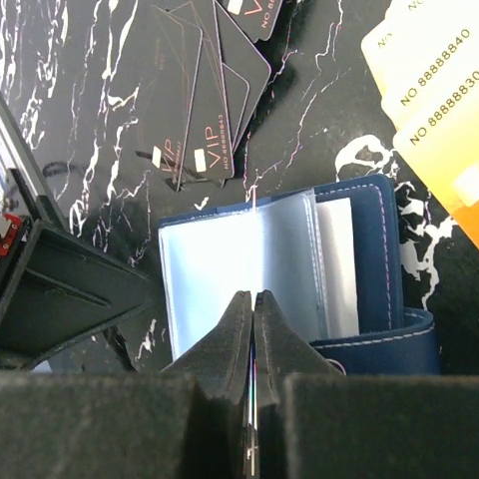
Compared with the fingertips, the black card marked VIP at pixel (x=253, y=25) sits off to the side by 0.001 m to the right.
